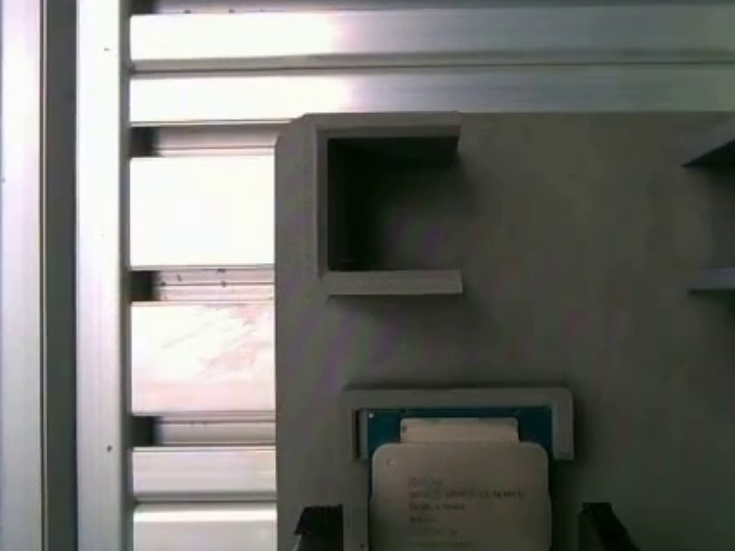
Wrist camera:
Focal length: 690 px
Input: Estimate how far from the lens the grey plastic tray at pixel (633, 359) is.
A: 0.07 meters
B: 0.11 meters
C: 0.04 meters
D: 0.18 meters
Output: D
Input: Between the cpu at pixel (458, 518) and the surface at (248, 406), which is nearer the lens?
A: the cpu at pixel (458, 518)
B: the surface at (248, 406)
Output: A
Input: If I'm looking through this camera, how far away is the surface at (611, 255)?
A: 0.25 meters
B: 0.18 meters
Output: B
